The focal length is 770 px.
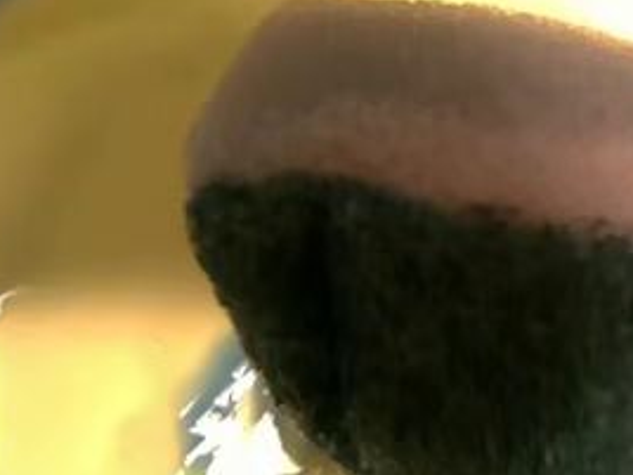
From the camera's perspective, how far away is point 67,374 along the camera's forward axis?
12.8 cm

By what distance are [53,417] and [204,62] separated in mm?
60

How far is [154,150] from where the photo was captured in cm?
11.7

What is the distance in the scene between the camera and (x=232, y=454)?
13.2 centimetres

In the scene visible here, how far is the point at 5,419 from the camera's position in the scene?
0.128m

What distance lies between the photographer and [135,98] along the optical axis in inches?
4.51

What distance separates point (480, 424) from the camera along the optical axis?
61 millimetres

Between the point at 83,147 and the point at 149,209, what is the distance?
1.2 centimetres

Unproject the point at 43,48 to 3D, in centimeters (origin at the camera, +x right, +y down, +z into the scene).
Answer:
(-3.5, -2.5, 11.1)

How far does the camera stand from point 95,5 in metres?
0.110

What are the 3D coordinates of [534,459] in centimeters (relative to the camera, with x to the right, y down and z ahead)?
(1.8, 1.8, 6.1)

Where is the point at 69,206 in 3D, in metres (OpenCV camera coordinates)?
(-0.035, -0.004, 0.120)

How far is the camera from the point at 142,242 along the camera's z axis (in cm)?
12.2

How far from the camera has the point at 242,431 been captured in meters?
0.130

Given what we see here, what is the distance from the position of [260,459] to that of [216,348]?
0.021 m
